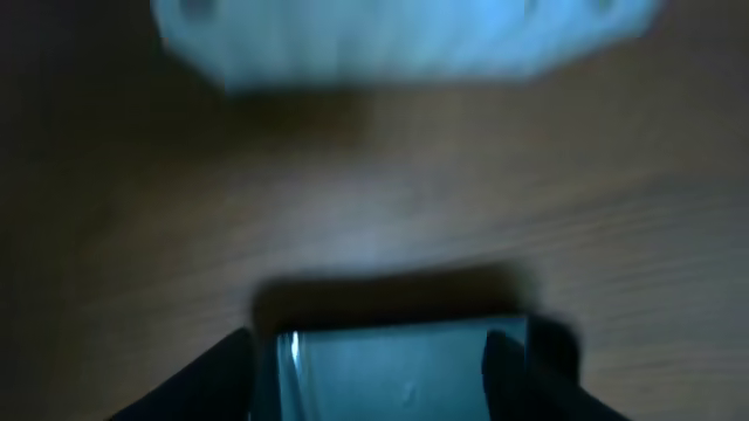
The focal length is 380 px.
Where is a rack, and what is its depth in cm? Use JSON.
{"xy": [397, 35], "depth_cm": 20.1}
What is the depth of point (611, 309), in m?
0.261
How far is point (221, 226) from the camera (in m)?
0.226
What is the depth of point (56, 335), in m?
0.221
